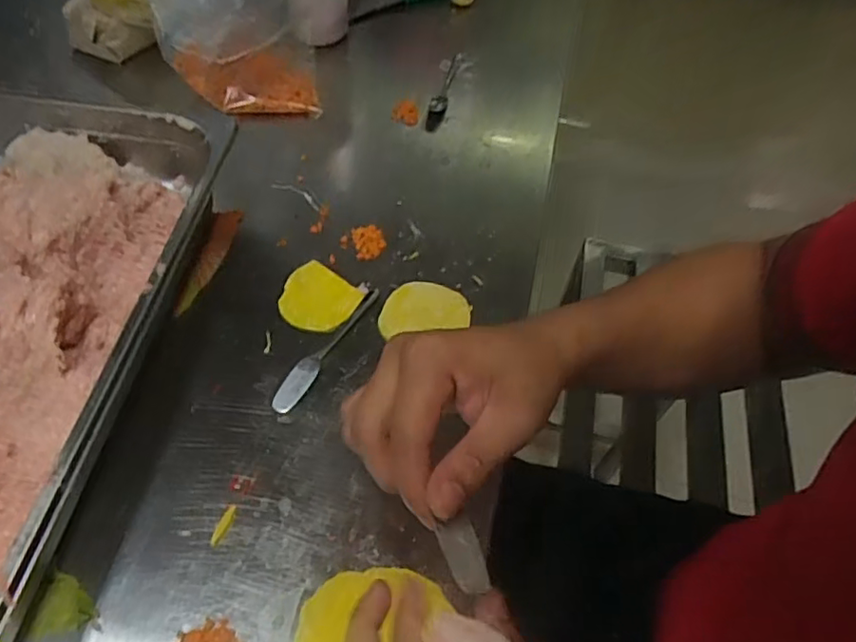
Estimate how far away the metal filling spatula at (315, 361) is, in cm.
47.4
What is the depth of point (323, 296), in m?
0.496
